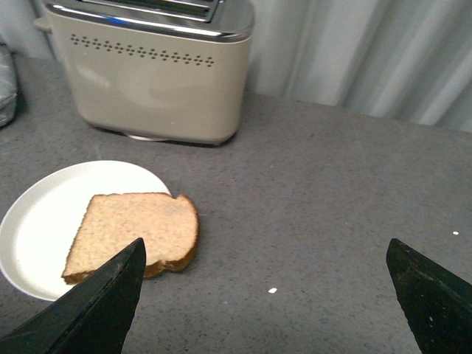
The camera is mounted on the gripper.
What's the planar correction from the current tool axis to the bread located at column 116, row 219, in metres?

Left: 0.145 metres, down: 0.135 metres.

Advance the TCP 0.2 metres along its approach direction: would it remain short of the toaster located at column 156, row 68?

Yep.

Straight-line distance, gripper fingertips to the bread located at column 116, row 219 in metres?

0.274 metres.

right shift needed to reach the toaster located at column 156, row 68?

Nope.

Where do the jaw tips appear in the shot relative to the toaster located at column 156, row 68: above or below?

Below.

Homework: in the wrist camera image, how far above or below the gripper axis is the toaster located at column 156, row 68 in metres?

Up: 0.010 metres.

